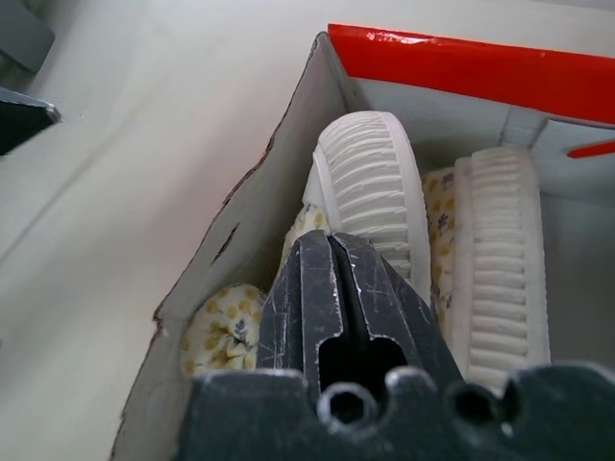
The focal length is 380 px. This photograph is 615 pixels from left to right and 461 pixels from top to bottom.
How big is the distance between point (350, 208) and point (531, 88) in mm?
68

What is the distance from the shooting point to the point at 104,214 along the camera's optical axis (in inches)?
8.76

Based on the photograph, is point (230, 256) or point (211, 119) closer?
point (230, 256)

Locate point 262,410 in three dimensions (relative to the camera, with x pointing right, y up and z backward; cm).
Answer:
(-0.6, -2.5, -5.3)

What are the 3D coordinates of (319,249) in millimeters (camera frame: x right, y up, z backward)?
(4, -4, -84)

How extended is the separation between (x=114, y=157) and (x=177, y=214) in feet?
0.21

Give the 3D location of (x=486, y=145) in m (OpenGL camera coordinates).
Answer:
(0.069, 0.032, -0.140)

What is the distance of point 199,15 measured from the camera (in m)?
0.25

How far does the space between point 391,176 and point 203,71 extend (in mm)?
176

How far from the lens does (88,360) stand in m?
0.20

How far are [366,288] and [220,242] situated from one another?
0.234 ft

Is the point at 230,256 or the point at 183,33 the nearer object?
the point at 230,256

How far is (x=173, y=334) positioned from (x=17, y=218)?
18.2 cm

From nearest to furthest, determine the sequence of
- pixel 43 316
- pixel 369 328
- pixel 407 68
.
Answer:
pixel 369 328 < pixel 407 68 < pixel 43 316

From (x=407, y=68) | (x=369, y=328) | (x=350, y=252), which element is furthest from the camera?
(x=407, y=68)

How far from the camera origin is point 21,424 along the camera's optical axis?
19.7 centimetres

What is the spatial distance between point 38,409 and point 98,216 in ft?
0.35

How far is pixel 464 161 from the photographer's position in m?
0.13

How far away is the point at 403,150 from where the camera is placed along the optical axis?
0.368 feet

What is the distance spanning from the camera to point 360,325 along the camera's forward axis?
6.3 centimetres

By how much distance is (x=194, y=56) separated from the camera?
0.24 m

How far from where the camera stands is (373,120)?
0.12 metres

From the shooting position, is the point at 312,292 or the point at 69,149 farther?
the point at 69,149
